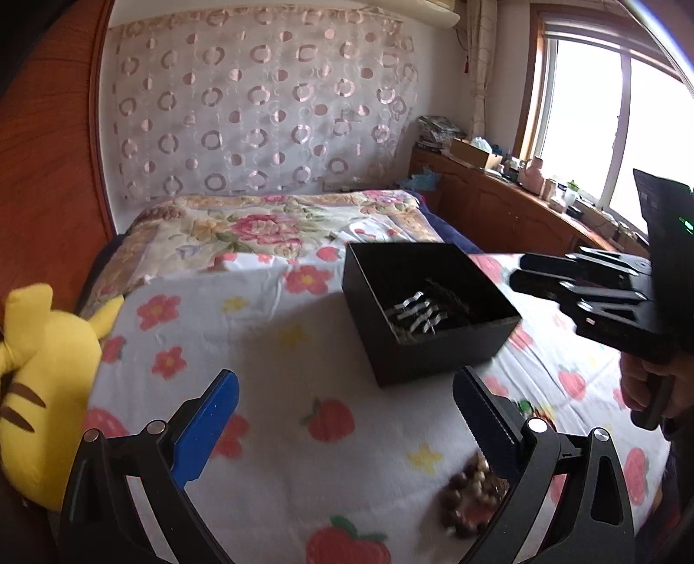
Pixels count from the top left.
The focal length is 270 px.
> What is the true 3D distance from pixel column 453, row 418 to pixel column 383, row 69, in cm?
221.7 cm
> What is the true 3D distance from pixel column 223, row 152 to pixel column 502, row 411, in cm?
202.3 cm
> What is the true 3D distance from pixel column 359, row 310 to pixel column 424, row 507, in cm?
16.7 cm
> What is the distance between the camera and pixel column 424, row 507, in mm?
126 mm
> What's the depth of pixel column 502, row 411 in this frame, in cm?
7.1 cm
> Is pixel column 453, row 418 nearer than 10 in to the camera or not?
yes
